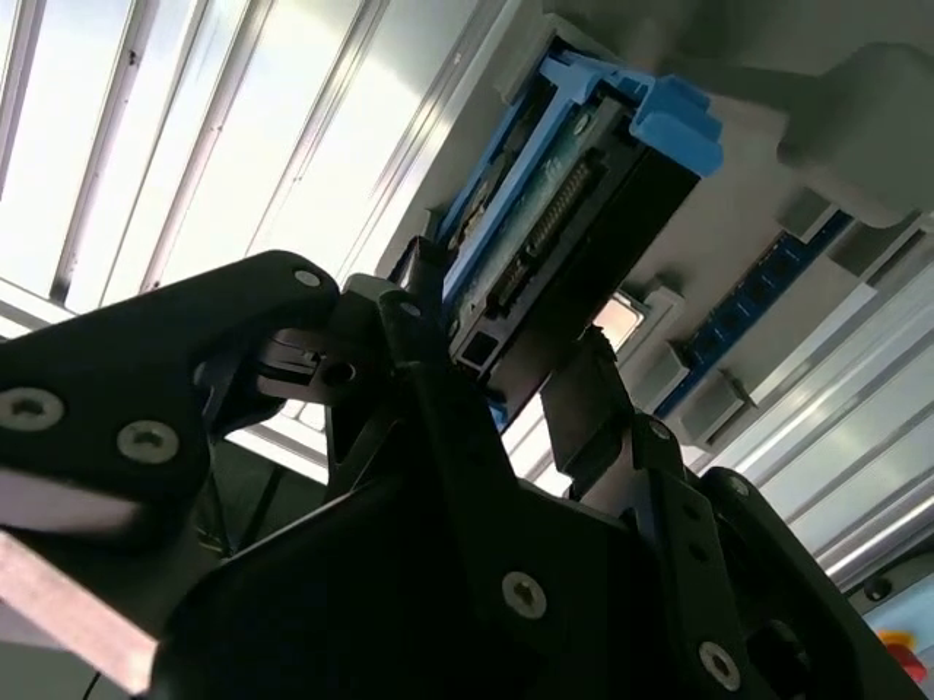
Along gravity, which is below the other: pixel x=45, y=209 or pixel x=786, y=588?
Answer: Pixel x=45, y=209
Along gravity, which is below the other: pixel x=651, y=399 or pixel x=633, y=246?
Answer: Pixel x=651, y=399
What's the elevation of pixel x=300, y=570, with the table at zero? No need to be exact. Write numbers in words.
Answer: Twenty-three centimetres
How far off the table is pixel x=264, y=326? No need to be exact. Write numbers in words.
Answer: Nineteen centimetres
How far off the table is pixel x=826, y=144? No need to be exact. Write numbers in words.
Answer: Fifteen centimetres
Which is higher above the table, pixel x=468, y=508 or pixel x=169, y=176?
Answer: Pixel x=468, y=508
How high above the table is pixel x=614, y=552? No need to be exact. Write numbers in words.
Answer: Twenty-one centimetres
